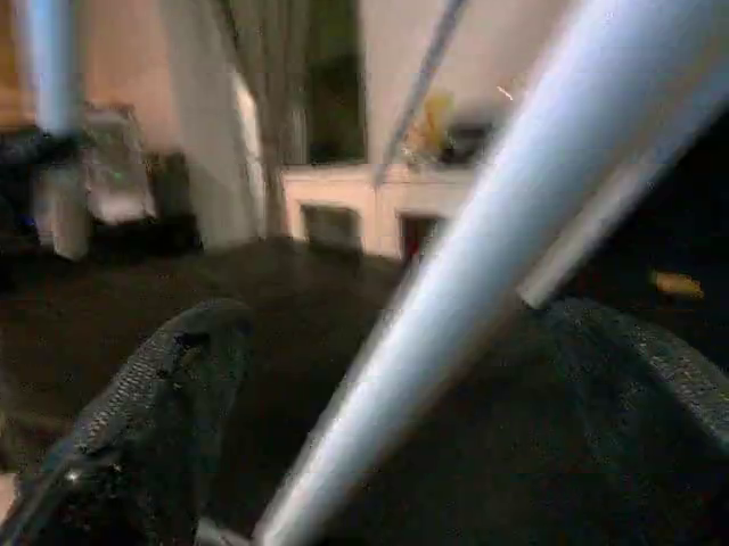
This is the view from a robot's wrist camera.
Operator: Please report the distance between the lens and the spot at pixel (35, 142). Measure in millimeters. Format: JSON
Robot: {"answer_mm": 343}
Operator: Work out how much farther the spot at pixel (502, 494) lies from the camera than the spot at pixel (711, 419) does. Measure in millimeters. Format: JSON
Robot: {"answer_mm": 213}
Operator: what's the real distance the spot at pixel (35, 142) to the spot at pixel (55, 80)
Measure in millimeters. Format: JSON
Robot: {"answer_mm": 50}
